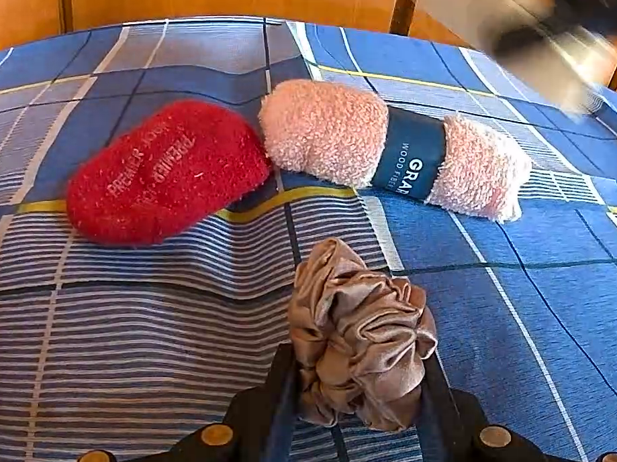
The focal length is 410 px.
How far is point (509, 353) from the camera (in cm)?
13.6
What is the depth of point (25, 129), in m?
0.18
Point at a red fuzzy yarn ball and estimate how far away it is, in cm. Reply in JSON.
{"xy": [162, 173], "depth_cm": 14.2}
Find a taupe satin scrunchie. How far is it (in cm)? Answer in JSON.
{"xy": [360, 342], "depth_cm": 9.8}
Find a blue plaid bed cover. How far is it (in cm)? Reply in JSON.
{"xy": [592, 292], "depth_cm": 17.2}
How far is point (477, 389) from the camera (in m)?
0.12
